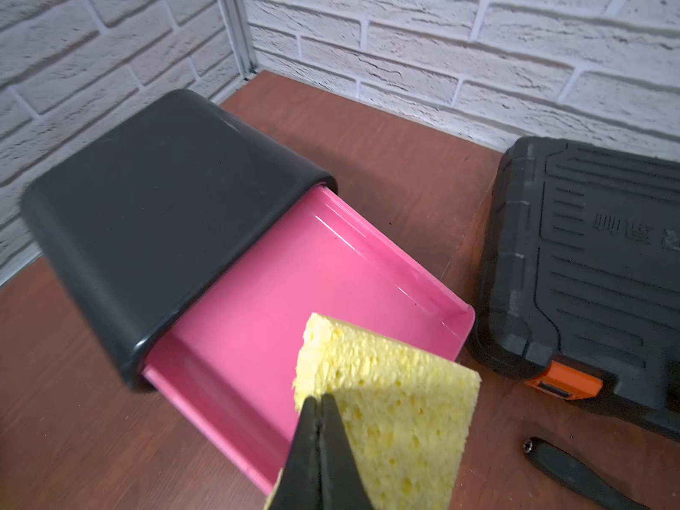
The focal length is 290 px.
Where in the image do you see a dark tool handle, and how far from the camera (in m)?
(567,468), 0.263 m

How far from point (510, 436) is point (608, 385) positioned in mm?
93

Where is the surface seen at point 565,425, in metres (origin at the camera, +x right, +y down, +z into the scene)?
(0.216, 0.153, 0.295)

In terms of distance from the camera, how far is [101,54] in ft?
1.440

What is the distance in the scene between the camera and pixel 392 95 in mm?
544

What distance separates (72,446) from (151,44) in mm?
596

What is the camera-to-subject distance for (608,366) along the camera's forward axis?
24.5 centimetres

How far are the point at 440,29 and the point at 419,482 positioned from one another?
0.519 m

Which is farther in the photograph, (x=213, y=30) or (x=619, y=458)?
(x=213, y=30)

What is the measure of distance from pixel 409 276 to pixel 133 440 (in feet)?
1.063

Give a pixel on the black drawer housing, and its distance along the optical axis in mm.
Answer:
[165, 199], 205 mm

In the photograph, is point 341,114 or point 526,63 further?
point 341,114

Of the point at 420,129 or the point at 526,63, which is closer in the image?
the point at 526,63

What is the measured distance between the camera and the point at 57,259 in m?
0.187

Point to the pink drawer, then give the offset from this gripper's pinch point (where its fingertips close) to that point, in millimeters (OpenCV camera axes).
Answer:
(271, 283), offset (-49, -29, 128)

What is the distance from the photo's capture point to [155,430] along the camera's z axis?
294mm

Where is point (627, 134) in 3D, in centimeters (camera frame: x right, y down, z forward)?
(36.5, -14.4, 39.0)

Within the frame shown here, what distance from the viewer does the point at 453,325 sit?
0.226 meters

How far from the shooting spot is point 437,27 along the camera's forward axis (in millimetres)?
429

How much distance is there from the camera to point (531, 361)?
25.5 centimetres
